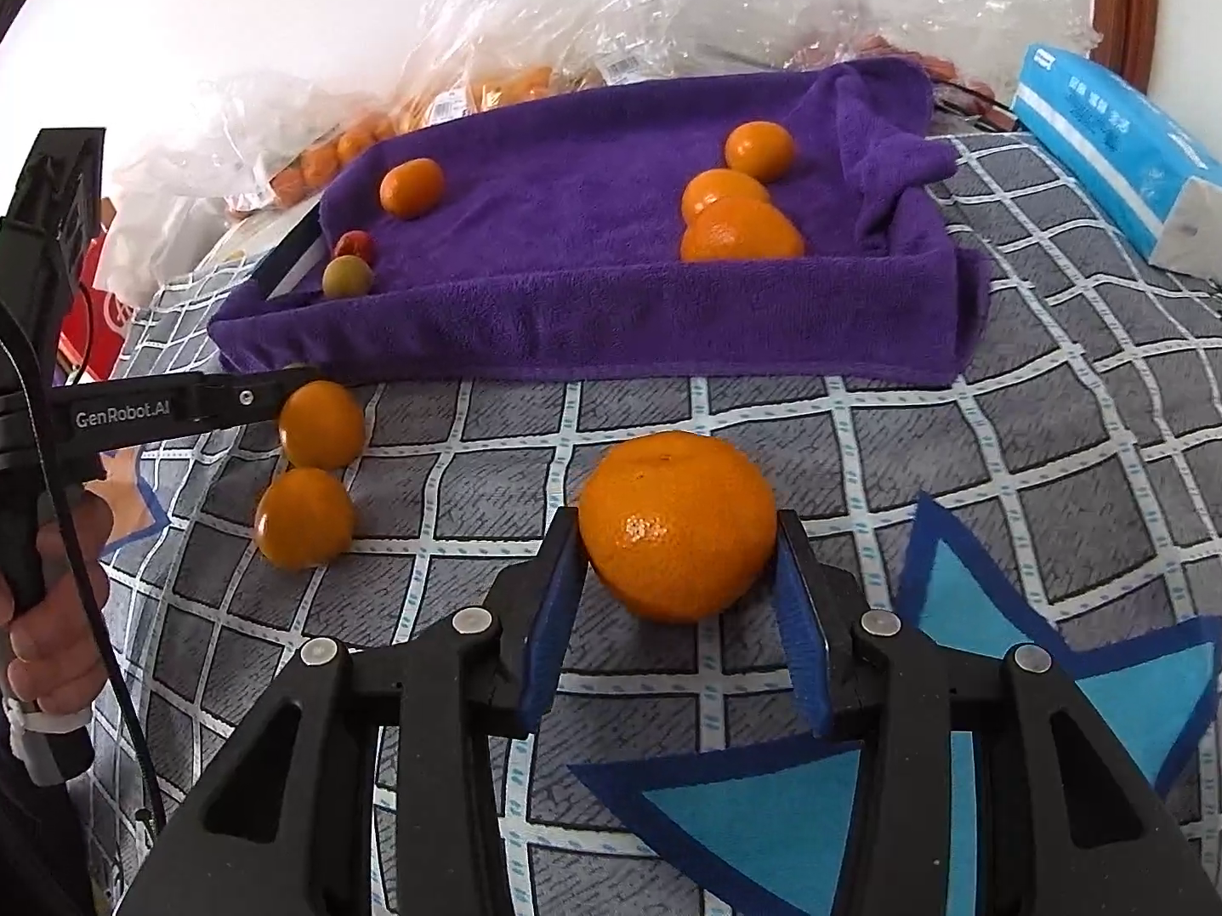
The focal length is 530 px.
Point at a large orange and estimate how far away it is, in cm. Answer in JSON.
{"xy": [673, 510], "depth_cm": 10.2}
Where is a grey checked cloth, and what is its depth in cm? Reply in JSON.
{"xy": [1099, 434], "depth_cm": 11.6}
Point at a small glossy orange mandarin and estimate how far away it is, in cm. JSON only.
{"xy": [758, 150], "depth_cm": 22.5}
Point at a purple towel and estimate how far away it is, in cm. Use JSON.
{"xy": [531, 177], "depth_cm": 28.2}
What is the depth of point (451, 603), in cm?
12.6
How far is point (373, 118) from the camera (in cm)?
40.2
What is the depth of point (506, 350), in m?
0.17
